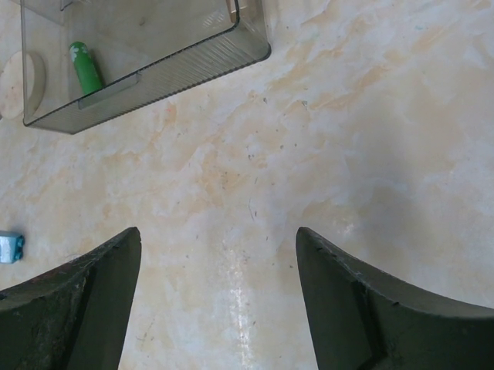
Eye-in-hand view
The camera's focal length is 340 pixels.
Find the depth of the blue cube seen at (x=5, y=244).
(A) 14.8in
(B) 4.1in
(C) 9.7in
(D) 6.3in
=> (A) 14.8in
The gripper must shift which way to line up with the blue cube seen at (x=5, y=244), left or right?
(A) left
(B) right
=> (A) left
